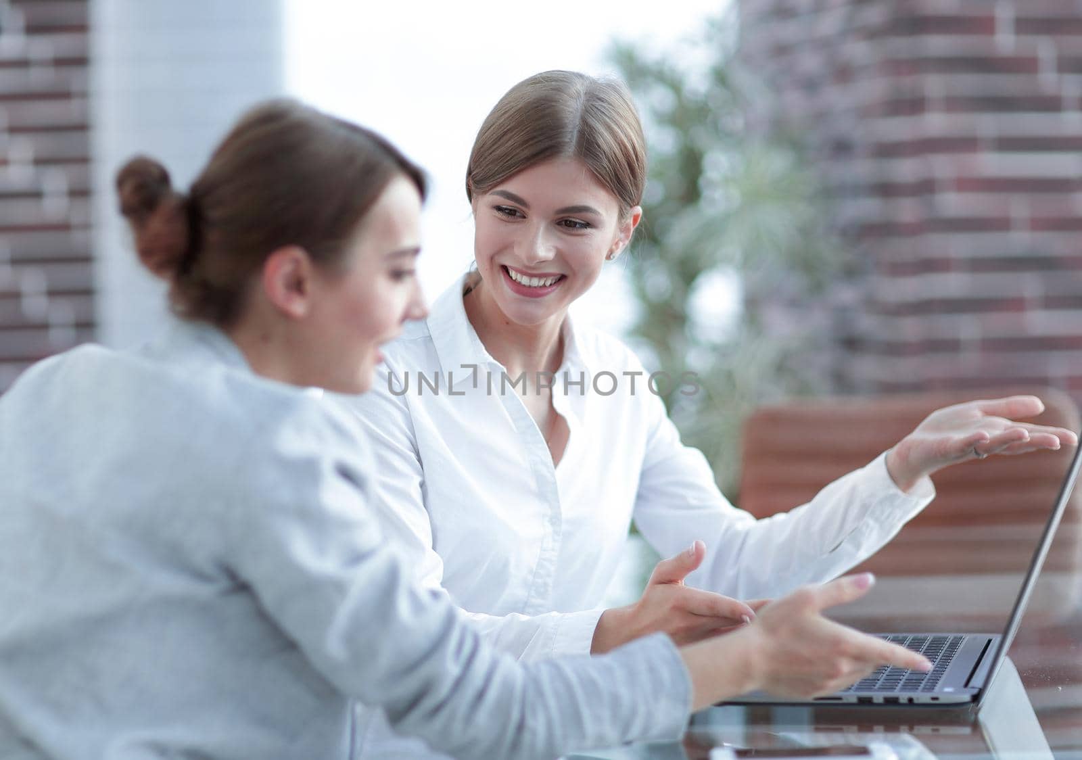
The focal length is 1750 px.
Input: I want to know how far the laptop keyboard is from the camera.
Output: Approximately 1.38 meters.
